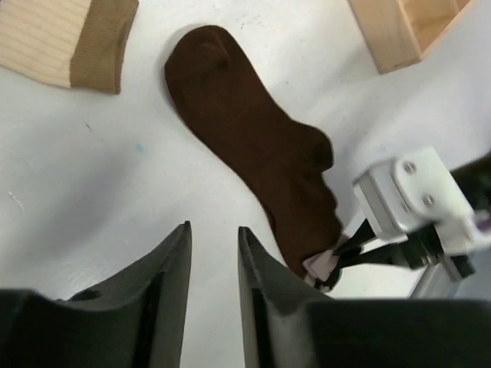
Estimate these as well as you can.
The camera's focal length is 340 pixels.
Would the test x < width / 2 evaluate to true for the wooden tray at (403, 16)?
no
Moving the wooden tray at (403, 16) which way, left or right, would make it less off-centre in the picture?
left
